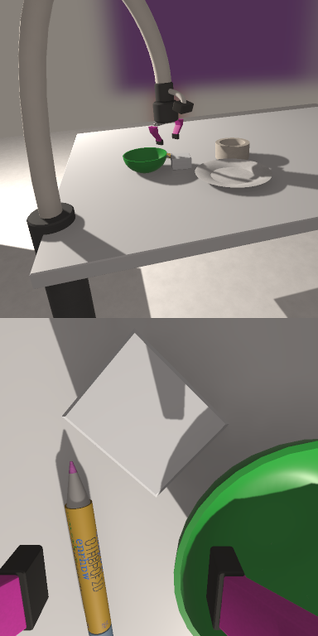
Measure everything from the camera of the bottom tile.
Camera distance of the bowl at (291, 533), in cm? 17.7 centimeters.
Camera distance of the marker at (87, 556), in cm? 17.1 centimeters.
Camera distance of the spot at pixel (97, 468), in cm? 17.0 centimeters.
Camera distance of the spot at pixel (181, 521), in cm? 18.0 centimeters.
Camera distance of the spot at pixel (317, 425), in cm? 16.1 centimeters.
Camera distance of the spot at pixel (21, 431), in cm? 16.4 centimeters.
